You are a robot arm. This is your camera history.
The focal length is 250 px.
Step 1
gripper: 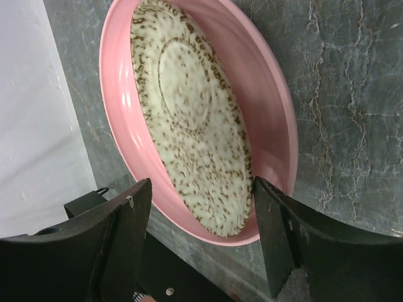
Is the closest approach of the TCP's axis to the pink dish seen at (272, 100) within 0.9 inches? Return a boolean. false
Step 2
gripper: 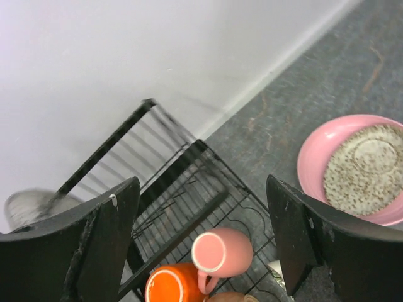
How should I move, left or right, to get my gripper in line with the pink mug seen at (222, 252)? right
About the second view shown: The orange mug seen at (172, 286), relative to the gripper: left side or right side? left
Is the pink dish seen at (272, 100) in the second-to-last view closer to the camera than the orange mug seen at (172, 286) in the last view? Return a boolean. true
